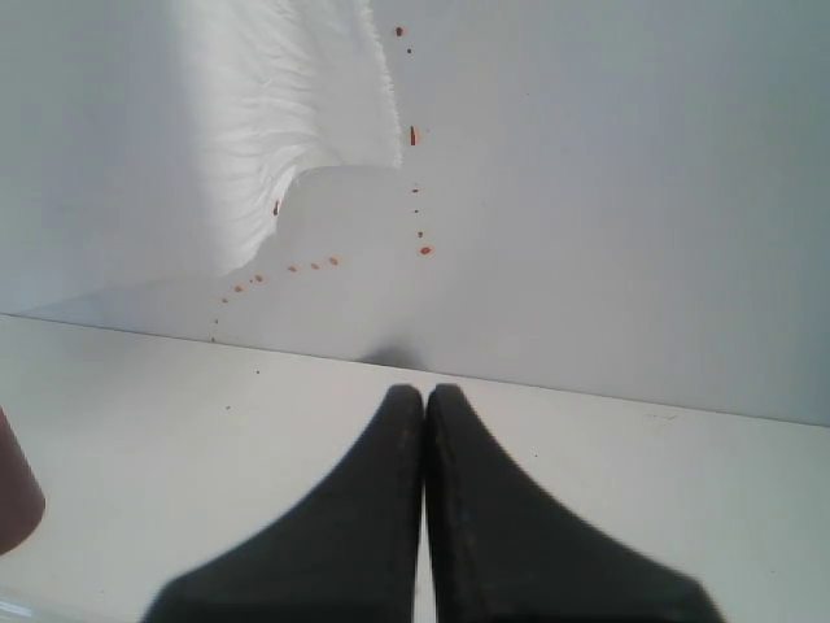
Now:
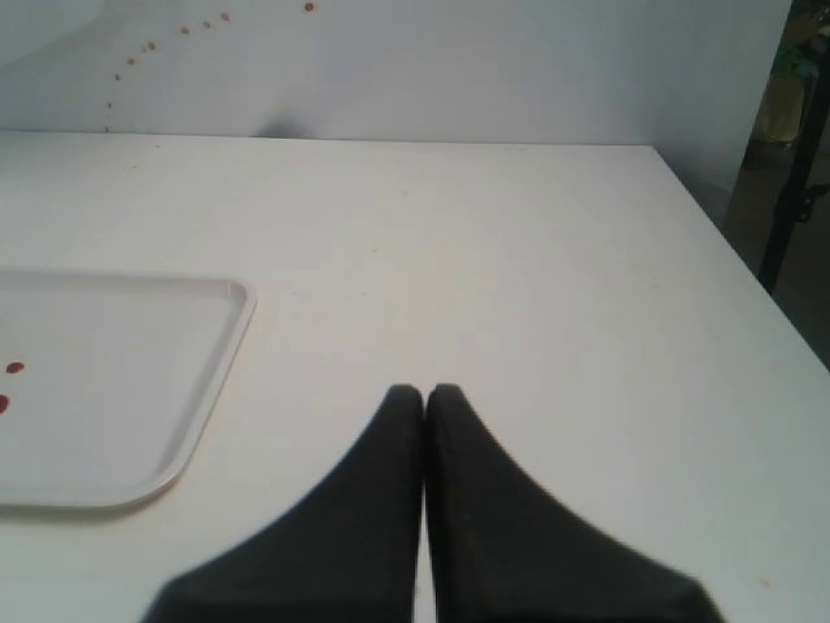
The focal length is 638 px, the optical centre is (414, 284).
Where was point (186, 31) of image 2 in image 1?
[293, 270]
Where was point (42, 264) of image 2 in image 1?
[101, 588]
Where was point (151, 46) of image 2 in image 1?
[258, 278]
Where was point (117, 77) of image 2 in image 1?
[224, 300]
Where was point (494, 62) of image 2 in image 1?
[640, 326]
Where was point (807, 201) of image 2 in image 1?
out of view
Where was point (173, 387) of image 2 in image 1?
out of view
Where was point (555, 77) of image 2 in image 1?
[719, 348]
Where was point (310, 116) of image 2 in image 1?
[419, 351]
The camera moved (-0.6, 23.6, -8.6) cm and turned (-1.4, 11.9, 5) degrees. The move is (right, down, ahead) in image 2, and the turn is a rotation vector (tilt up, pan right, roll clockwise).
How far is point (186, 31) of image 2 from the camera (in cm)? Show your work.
In image 1: (293, 270)
Lens distortion: small
Without the rotation = (293, 270) rotated by (1.4, -11.9, -5) degrees = (146, 270)
Disparity in y = 270 − 31 = 239 px
Pixels from centre = 270 − 284 = -14 px
Depth = (focal length × move down − pixels from centre × move ahead) / disparity = (638 × 23.6 − (-14) × (-8.6)) / 239 = (15056.8 − 120.4) / 239 = 14936.4 / 239 = 62.5 cm
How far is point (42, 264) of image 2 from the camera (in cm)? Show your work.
In image 1: (101, 588)
Lens distortion: small
Without the rotation = (101, 588) rotated by (1.4, -11.9, -5) degrees = (-47, 643)
Disparity in y = 643 − 264 = 379 px
Pixels from centre = 643 − 284 = 359 px
Depth = (focal length × move down − pixels from centre × move ahead) / disparity = (638 × 23.6 − 359 × (-8.6)) / 379 = (15056.8 − (-3087.4)) / 379 = 18144.2 / 379 = 47.9 cm
